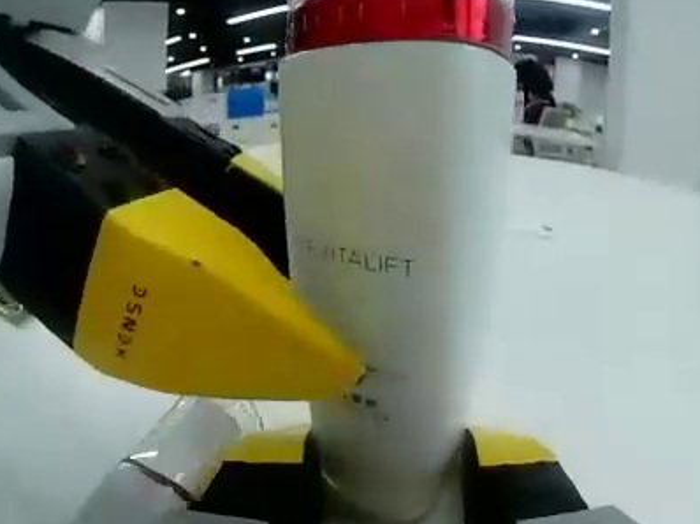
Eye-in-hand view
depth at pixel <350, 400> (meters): 0.075
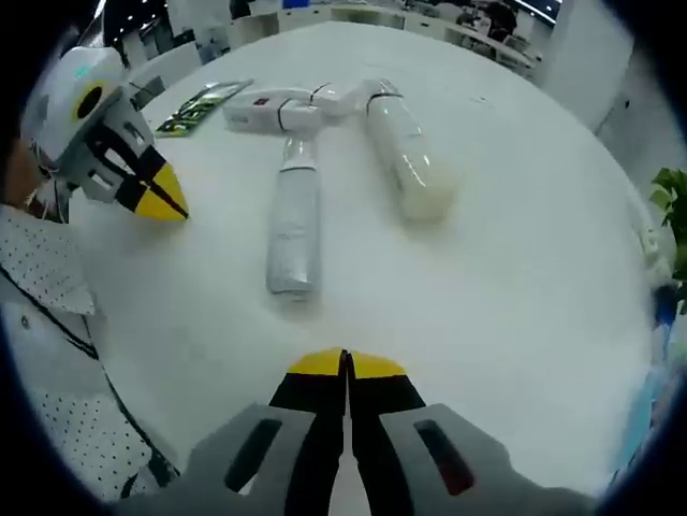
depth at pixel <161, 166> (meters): 0.132
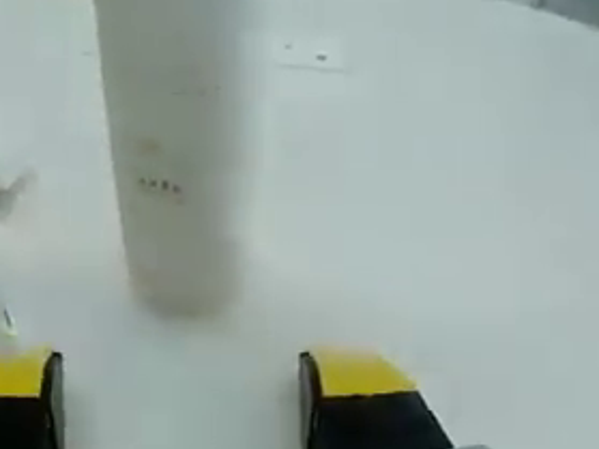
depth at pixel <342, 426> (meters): 0.084
